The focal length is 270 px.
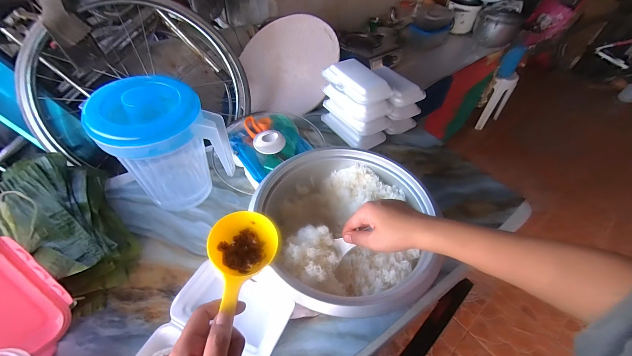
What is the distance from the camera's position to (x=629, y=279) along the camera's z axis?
0.748 feet

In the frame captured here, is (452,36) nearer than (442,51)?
No

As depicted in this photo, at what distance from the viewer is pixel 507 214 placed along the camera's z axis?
61.7 cm

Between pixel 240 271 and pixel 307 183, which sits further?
pixel 307 183

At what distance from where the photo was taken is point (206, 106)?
1153 mm

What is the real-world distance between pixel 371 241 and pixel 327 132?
48.6cm

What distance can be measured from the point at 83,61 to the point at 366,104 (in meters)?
0.723

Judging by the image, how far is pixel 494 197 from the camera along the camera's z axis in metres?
0.715

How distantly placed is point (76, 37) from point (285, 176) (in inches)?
25.97

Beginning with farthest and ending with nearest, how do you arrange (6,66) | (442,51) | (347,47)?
(442,51)
(347,47)
(6,66)

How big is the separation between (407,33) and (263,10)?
89.6 centimetres

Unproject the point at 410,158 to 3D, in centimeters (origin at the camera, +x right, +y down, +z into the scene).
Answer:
(25.4, -5.2, 71.8)

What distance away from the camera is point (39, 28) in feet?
2.125

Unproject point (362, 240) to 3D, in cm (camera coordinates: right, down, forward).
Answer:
(6.2, 8.3, 35.9)

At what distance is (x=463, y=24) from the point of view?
5.871 ft

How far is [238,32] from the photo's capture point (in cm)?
106.8

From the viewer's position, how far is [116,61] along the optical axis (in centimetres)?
74.3

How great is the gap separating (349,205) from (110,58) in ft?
2.509

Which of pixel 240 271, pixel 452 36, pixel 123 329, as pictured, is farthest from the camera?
pixel 452 36

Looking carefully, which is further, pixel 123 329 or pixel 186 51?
pixel 186 51

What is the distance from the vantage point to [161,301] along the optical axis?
1.526ft

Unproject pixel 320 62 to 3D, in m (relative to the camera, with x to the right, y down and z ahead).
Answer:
(0.015, -0.366, 0.853)

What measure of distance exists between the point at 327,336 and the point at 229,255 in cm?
22.6
